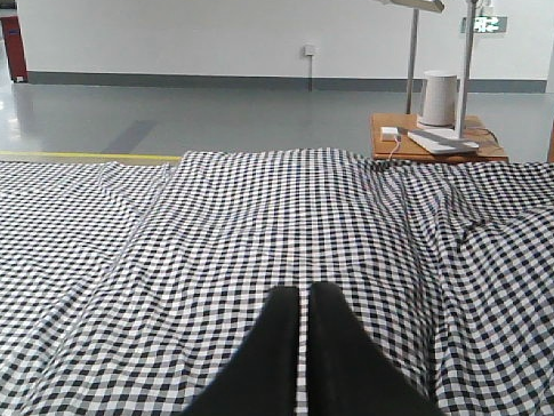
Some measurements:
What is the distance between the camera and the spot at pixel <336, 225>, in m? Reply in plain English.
Looking through the camera, the spot at pixel <336, 225> is about 1.025 metres away.
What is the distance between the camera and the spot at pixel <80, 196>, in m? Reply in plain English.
Looking through the camera, the spot at pixel <80, 196> is about 1.412 metres away.
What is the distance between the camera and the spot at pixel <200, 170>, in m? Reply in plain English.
Looking through the camera, the spot at pixel <200, 170> is about 1.443 metres away.
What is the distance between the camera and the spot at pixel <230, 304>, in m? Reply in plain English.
Looking through the camera, the spot at pixel <230, 304> is about 0.852 metres away.
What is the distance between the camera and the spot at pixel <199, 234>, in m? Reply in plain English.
Looking through the camera, the spot at pixel <199, 234> is about 1.094 metres away.
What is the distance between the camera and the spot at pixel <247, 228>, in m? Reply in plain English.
Looking through the camera, the spot at pixel <247, 228> is about 1.079 metres away.
